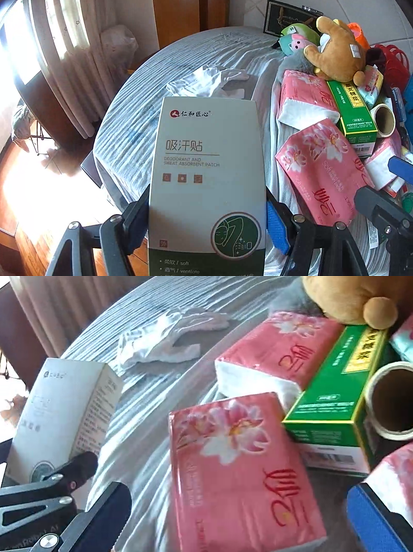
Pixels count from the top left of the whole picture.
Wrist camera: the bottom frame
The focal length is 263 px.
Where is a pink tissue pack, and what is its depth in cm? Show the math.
Position in the image: (240, 479)
Endpoints: (171, 495), (305, 467)
Span in the image = √((305 - 171)² + (495 - 467)²) = 137 px
Actual span ≈ 8.5 cm
Distance from the camera = focal length · actual span / span in the image = 263 · 8.5 / 137 = 16.3 cm
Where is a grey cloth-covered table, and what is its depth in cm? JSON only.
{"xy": [202, 287], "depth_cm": 43.4}
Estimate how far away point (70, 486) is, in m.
0.131
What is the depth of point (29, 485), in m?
0.109
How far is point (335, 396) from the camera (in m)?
0.162
